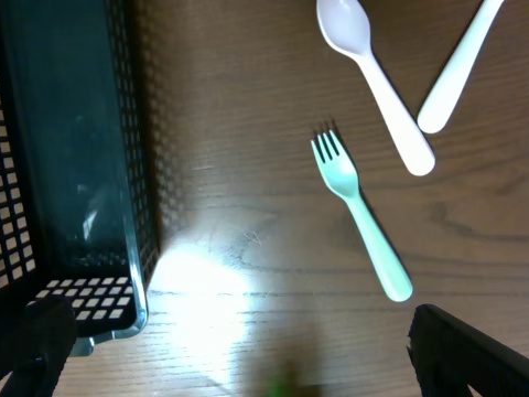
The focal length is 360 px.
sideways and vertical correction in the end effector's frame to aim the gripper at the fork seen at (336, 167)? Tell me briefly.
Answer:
Shift 76 mm right and 25 mm down.
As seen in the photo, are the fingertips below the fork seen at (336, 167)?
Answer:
Yes.
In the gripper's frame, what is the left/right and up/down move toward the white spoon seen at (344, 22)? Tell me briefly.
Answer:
The gripper should go 75 mm right and 79 mm up.
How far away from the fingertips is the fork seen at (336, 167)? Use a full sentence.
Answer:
The gap from the gripper tips to the fork seen at (336, 167) is around 212 mm.
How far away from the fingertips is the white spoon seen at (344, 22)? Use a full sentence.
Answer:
The gap from the gripper tips to the white spoon seen at (344, 22) is around 243 mm.
